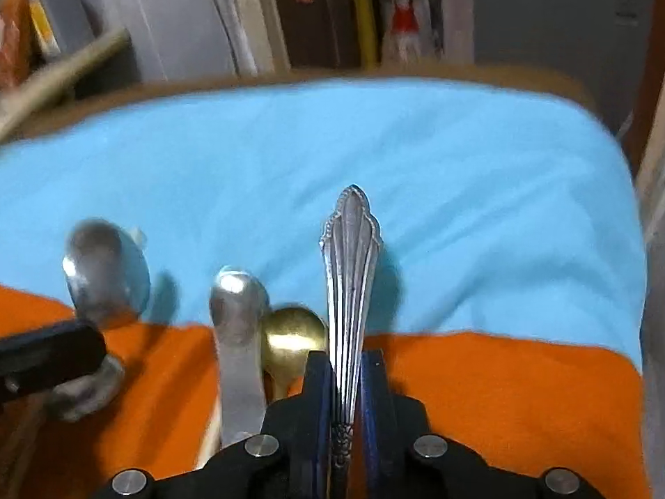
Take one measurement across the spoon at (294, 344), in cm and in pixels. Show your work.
True size ≈ 2.9 cm
Opposite edges: (293, 304), (295, 381)
Size in the image = √((295 - 293)² + (381 - 304)²) = 77 px
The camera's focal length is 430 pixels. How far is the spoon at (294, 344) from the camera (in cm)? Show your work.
Depth = focal length · true size / size in the image = 430 · 2.9 / 77 = 16.2 cm
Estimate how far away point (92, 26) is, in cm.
59.8
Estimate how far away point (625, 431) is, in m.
0.117
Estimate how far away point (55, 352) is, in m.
0.118
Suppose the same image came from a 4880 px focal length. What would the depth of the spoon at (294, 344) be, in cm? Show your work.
Depth = focal length · true size / size in the image = 4880 · 2.9 / 77 = 183.8 cm
